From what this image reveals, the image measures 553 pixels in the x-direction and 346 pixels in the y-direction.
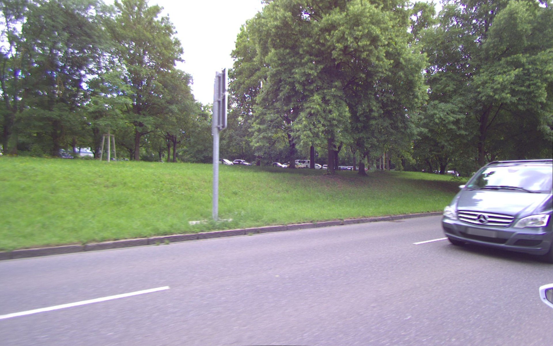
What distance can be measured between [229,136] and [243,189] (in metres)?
15.9

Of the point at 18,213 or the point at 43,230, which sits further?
the point at 18,213

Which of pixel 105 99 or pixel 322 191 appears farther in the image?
pixel 105 99

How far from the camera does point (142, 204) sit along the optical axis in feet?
30.8

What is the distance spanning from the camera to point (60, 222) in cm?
710

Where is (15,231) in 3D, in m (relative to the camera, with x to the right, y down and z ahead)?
(-5.80, 1.19, 6.25)

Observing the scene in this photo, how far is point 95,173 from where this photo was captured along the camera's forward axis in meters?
11.3

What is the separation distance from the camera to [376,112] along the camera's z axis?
1609 centimetres

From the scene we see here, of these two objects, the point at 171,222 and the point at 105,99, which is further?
the point at 105,99

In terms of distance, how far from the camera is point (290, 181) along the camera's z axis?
15.2 meters

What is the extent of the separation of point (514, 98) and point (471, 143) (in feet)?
14.4

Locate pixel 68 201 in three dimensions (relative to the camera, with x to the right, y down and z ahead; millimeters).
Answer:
(-6335, 775, 8550)

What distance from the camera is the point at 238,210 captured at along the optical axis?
32.4ft

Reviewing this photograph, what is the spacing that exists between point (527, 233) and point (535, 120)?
17.7 metres

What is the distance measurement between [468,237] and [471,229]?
651mm

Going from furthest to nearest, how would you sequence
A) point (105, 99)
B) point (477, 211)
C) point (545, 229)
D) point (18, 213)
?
point (105, 99), point (18, 213), point (477, 211), point (545, 229)

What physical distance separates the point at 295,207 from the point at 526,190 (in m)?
6.68

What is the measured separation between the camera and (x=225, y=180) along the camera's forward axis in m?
13.3

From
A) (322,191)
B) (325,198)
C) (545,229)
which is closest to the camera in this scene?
(545,229)

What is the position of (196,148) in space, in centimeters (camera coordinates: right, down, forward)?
(-964, -298, 3320)

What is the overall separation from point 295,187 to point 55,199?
31.0 ft

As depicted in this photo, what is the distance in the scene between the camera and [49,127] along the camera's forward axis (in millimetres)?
27350

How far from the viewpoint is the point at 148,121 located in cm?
2910
